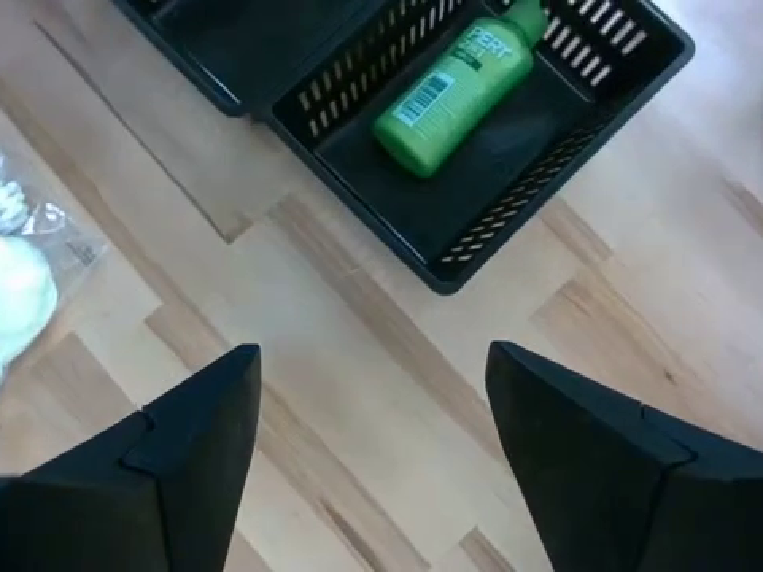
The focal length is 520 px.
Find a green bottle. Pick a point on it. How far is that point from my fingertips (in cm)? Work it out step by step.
Where the fingertips would meet: pixel (386, 375), depth ~ 10.9 cm
Green bottle: pixel (455, 92), depth ~ 24.5 cm
Forward = object depth - fingertip depth = 24.5 - 10.9 = 13.6 cm
Right of the fingertips ~ 4.6 cm
Down from the fingertips ~ -11.1 cm
Distance = sqrt(forward**2 + right**2 + down**2) = sqrt(13.6**2 + 4.6**2 + (-11.1)**2) = 18.1 cm
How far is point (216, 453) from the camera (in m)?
0.076
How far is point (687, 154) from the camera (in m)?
0.273
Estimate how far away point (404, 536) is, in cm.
26.5
